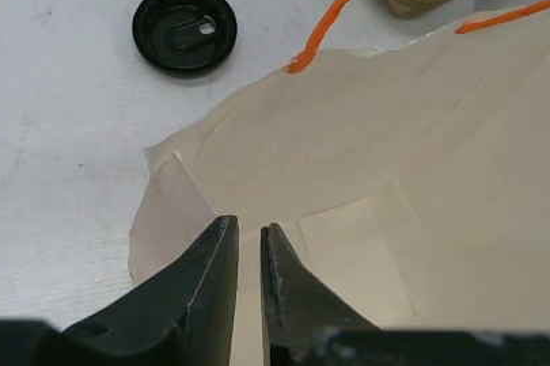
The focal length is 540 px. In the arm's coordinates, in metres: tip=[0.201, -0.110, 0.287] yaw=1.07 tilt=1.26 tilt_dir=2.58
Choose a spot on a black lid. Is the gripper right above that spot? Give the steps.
Black lid: pixel (185, 29)
Going straight down, the gripper lands at: (189, 320)
Error right in the picture ≈ -0.021 m
Error up in the picture ≈ 0.252 m
Picture right, in the arm's axes = (cos(yaw), sin(yaw)) = (cos(1.07), sin(1.07)) = (0.480, 0.877)
Picture up, in the arm's axes = (-sin(yaw), cos(yaw)) = (-0.877, 0.480)
Move = error right × picture right + error up × picture up = -0.021 × (0.480, 0.877) + 0.252 × (-0.877, 0.480) = (-0.231, 0.103) m
Goal = tip + move = (0.201, -0.110) + (-0.231, 0.103) = (-0.030, -0.007) m
Distance to move = √((-0.231)² + 0.103²) = 0.253 m
Lined up (within 0.02 m)? 0.253 ≥ 0.02, so no
